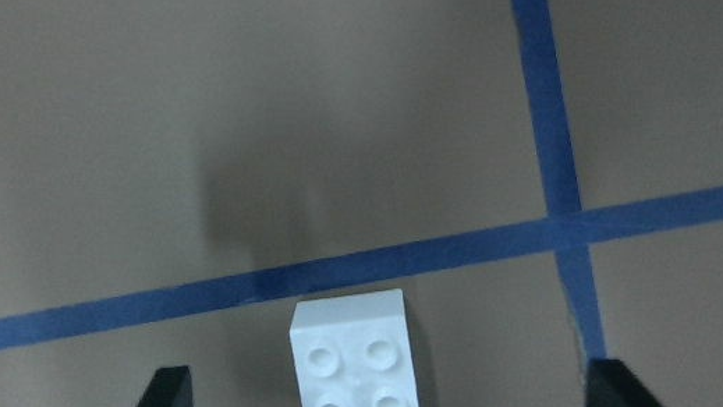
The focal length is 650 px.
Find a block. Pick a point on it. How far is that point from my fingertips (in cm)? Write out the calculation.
Where the fingertips would meet: pixel (383, 378), depth ≈ 16.0 cm
Block: pixel (350, 344), depth ≈ 17.2 cm
Forward = object depth − fingertip depth = 17.2 − 16.0 = 1.2 cm
Right of the fingertips ≈ -0.8 cm
Down from the fingertips ≈ -0.5 cm
Total distance = √(forward² + right² + down²) = √(1.2² + (-0.8)² + (-0.5)²) = 1.5 cm
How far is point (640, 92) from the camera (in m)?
0.18
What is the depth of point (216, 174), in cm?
18.8
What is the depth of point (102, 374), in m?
0.20
